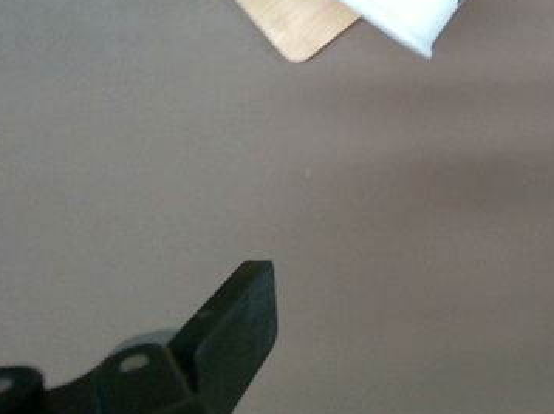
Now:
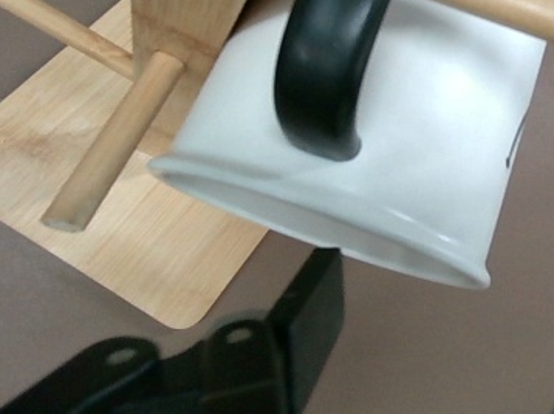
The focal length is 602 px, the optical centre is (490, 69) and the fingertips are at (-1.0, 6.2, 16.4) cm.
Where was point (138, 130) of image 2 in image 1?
out of view
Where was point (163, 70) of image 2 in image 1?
out of view
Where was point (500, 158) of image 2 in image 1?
out of view
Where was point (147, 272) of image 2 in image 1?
[278, 14]
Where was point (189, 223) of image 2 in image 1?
out of view
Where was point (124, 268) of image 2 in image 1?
[264, 6]
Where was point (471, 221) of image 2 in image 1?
[407, 8]
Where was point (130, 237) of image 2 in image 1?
out of view
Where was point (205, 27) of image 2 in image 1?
out of view
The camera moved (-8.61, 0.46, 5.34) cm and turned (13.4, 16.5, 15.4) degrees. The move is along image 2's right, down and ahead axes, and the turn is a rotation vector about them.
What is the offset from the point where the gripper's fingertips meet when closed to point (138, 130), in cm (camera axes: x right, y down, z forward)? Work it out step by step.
Same point in image 1: out of view, so can't triangulate
Estimated depth: about 16.7 cm
Right of the camera = (x - centre x) * depth / focal length = (138 - 490) * 16.7 / 602 = -9.8 cm
Down from the camera = (y - centre y) * depth / focal length = (130 - 69) * 16.7 / 602 = 1.7 cm
From the fingertips = (right, down, depth) - fingertips = (-9.8, 1.7, 16.7) - (-1.0, 6.2, 16.4) = (-8.8, -4.5, 0.3) cm
Between the fingers? no
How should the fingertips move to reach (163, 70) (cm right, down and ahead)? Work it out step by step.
Same point in image 1: out of view, so can't triangulate
Estimated depth: about 17.5 cm
Right of the camera = (x - centre x) * depth / focal length = (163 - 490) * 17.5 / 602 = -9.5 cm
Down from the camera = (y - centre y) * depth / focal length = (70 - 69) * 17.5 / 602 = 0.0 cm
From the fingertips = (right, down, depth) - fingertips = (-9.5, 0.0, 17.5) - (-1.0, 6.2, 16.4) = (-8.5, -6.2, 1.1) cm
Between the fingers? no
